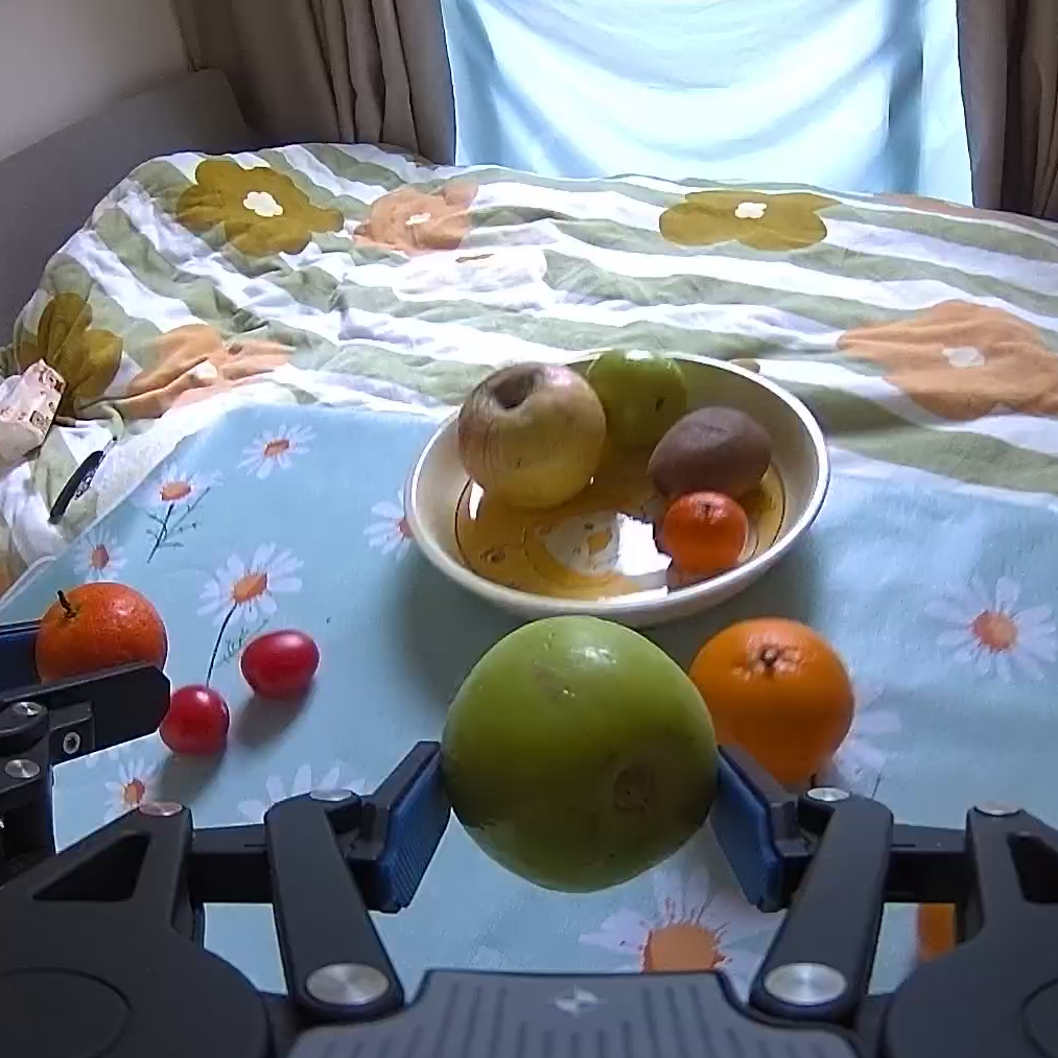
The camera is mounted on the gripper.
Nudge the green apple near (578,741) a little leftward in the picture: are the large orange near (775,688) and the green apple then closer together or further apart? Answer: further apart
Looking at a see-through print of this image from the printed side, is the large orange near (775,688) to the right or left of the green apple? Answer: right
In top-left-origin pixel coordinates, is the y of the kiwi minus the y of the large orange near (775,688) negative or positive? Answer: negative
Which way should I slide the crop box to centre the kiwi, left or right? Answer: right
